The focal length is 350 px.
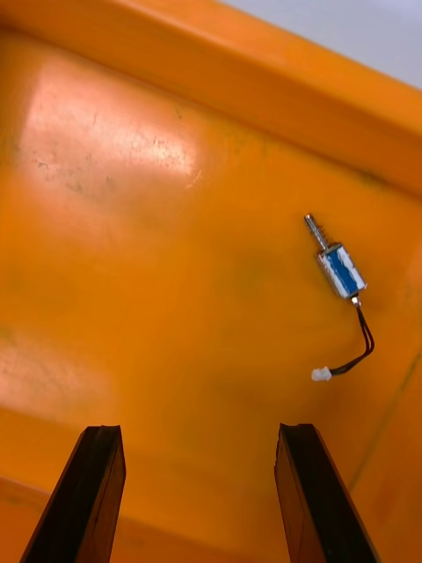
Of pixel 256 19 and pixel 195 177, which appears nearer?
pixel 256 19

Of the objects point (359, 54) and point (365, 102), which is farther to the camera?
point (359, 54)

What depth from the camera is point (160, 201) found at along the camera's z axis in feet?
0.669

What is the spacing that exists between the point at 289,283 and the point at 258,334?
37mm

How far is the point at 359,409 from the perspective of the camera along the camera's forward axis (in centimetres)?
22.5

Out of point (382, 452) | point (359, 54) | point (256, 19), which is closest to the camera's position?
point (256, 19)

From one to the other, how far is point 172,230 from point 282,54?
0.107 metres

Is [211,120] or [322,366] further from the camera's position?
[322,366]

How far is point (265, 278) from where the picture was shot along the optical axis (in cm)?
21.1

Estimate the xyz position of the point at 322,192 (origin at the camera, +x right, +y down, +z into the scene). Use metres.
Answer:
(0.071, -0.048, 0.204)

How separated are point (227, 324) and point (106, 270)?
81 millimetres

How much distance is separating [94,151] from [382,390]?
0.764 feet

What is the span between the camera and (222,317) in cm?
21.5

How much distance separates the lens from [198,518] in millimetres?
236

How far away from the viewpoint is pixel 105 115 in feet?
0.644

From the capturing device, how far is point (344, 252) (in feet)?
0.643

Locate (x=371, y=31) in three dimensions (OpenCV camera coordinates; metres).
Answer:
(0.095, -0.136, 0.192)

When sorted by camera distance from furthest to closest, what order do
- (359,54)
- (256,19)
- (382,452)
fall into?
1. (382,452)
2. (359,54)
3. (256,19)

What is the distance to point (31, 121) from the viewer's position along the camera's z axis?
196 mm

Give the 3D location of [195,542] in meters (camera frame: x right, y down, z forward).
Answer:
(-0.005, 0.188, 0.238)

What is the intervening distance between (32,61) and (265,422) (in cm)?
25.9

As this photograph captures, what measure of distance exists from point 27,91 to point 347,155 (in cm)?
18.2

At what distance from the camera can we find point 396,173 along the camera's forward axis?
184 mm
